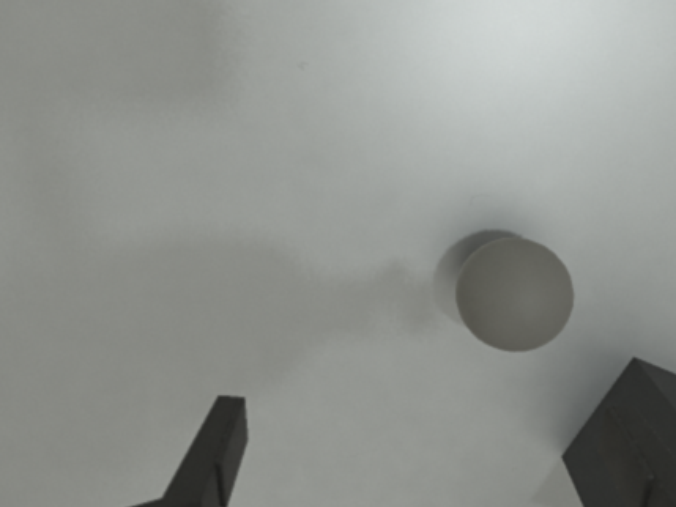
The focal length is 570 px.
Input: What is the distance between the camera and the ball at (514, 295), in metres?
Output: The camera is 0.193 metres from the ball at (514, 295).
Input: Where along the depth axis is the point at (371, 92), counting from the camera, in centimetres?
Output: 20.9 centimetres from the camera.
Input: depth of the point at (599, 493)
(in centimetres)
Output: About 23.3 centimetres.
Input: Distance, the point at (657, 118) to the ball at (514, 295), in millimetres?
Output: 87 millimetres or so.
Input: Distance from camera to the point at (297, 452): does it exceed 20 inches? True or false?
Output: False.
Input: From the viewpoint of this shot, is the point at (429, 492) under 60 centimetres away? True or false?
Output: True.
